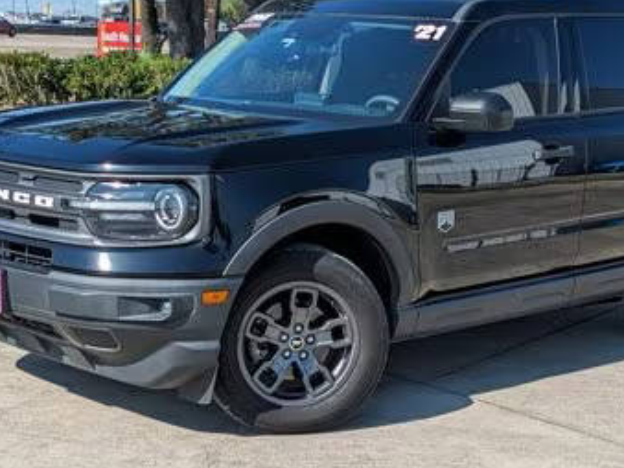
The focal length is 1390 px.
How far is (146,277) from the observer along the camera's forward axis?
5.33 meters

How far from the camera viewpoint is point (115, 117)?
629 centimetres

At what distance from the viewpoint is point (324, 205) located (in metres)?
5.68

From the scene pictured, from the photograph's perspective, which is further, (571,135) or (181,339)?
(571,135)

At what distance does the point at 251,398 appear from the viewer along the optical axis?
565 cm

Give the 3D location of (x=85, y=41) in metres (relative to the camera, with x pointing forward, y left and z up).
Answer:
(72.49, 11.71, 9.94)

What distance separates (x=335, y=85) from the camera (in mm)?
6411

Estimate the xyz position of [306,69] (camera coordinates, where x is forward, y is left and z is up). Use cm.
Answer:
(661, 3, 78)

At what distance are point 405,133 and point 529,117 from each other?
841mm

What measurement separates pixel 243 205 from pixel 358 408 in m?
1.07

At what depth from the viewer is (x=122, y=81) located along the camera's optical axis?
19953 millimetres

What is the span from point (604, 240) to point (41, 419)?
293 centimetres

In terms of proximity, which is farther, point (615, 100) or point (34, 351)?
point (615, 100)

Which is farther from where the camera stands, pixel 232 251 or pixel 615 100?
pixel 615 100

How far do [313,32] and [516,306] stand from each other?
165cm

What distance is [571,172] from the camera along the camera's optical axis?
6.69 meters

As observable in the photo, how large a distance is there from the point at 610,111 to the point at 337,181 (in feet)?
6.28

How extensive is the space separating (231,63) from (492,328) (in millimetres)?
2156

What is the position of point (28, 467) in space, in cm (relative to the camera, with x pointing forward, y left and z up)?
(533, 109, -89)

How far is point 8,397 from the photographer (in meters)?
6.23

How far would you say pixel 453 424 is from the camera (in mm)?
6006
